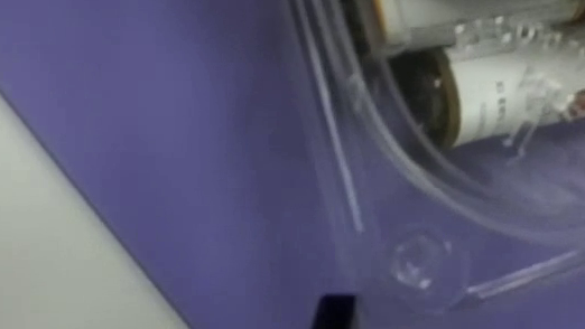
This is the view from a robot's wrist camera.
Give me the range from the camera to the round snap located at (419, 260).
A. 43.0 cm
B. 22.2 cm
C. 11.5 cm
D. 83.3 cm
B

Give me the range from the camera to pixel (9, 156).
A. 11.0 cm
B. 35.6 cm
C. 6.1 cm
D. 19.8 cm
D

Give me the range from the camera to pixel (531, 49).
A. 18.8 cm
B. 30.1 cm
A

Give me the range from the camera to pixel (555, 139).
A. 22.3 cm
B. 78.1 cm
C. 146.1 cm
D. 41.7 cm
A

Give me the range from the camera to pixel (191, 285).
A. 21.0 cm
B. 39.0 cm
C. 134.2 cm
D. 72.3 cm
A

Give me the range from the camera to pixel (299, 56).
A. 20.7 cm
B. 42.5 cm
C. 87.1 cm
A

